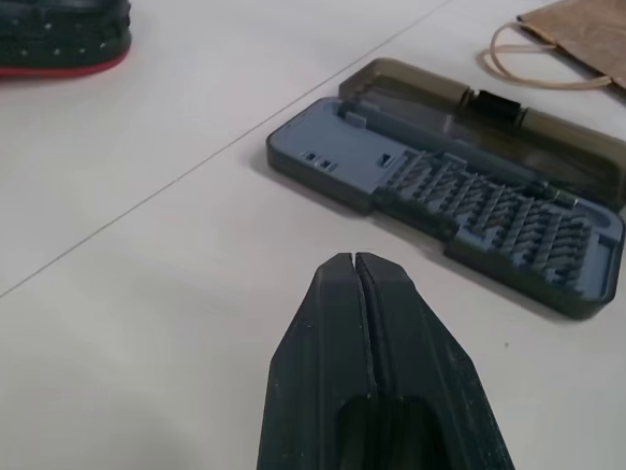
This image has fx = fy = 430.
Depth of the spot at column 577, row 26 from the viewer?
Approx. 410 millimetres
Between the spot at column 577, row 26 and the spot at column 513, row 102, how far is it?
Approx. 193 millimetres
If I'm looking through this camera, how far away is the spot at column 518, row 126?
Approx. 297 millimetres
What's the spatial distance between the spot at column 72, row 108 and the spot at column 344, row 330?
Approx. 285 millimetres
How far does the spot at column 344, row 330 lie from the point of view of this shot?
Approx. 67 millimetres
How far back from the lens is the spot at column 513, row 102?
Approx. 301 millimetres
